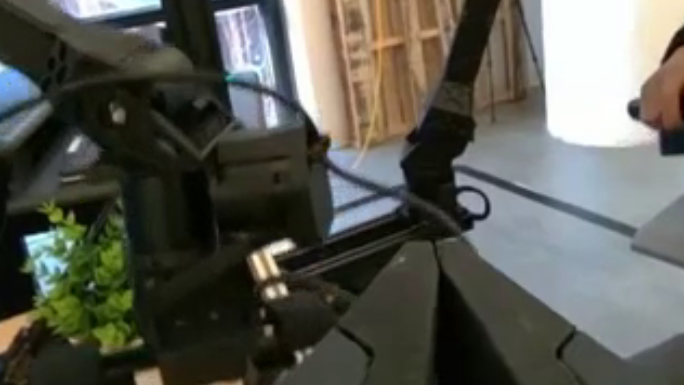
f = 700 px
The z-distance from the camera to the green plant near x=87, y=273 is 0.6m.
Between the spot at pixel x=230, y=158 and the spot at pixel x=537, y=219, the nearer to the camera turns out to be the spot at pixel x=230, y=158.
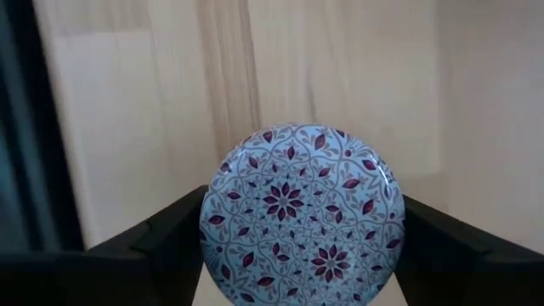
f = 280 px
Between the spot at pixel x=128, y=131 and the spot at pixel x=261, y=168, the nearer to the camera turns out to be the spot at pixel x=261, y=168.
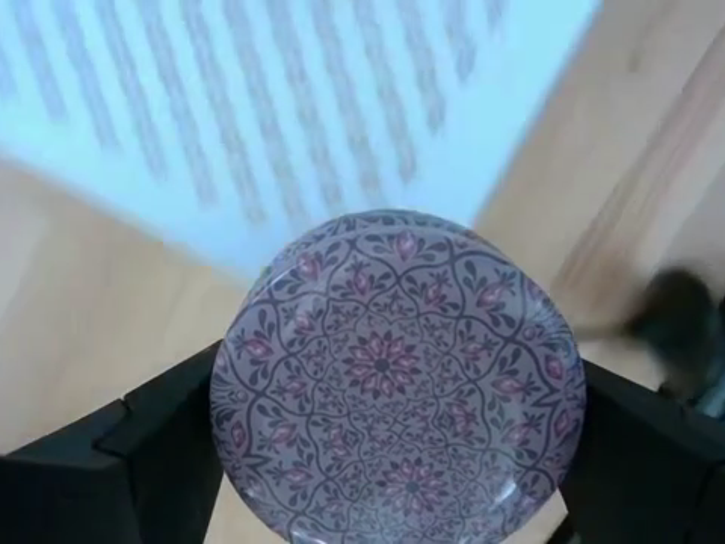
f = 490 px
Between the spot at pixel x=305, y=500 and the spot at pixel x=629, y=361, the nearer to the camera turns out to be the spot at pixel x=305, y=500.
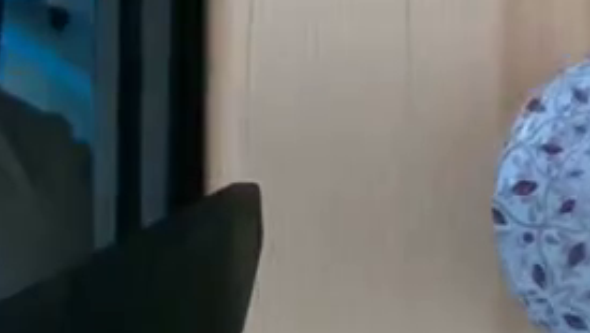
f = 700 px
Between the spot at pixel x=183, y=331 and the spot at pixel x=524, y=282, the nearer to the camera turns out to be the spot at pixel x=183, y=331.
